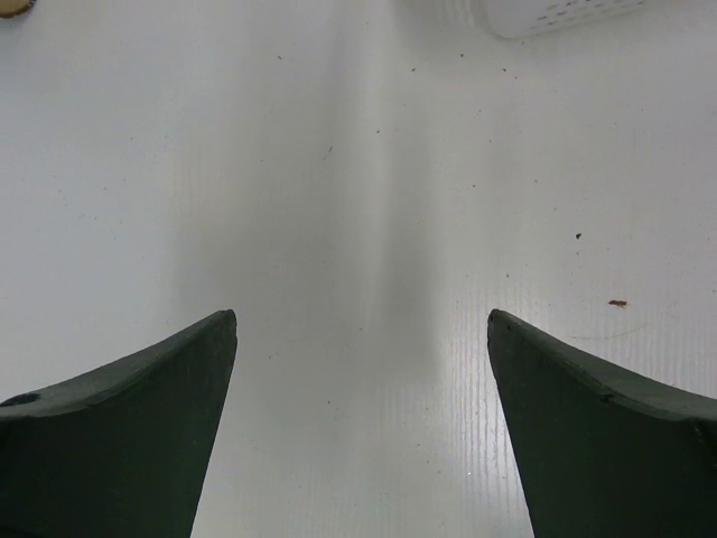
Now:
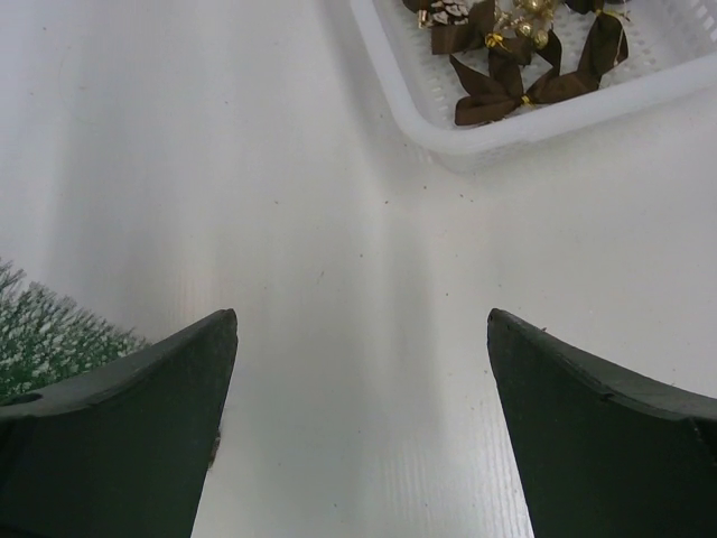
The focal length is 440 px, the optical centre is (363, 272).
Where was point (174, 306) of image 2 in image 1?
[151, 174]
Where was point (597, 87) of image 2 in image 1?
out of view
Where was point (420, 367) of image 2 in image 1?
[435, 265]
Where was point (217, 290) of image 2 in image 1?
[204, 159]
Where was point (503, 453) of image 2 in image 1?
hidden
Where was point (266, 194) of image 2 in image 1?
[266, 45]
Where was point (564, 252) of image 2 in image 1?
[616, 150]
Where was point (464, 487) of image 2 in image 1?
[468, 395]
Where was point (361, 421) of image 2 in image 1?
[362, 320]
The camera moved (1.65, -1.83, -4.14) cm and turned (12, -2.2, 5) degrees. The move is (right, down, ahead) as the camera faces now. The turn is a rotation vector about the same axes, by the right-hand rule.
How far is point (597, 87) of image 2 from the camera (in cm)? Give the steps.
Same point in image 1: out of view, so can't triangulate
Depth by eye ≈ 32.9 cm
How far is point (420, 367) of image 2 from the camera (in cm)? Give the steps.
Same point in image 1: (435, 265)
Lens distortion: small
Corrected for the turn = (435, 265) rotated by (-12, 2.2, -5) degrees = (457, 351)
Shift in x = 457 - 420 = 37 px
Pixels from centre = 457 - 363 = 94 px
Depth = (focal length · move right - pixels from centre · move ahead) / shift = (440 · 1.65 - 94 · (-4.14)) / 37 = (726 - (-389.16)) / 37 = 1115.16 / 37 = 30.1 cm
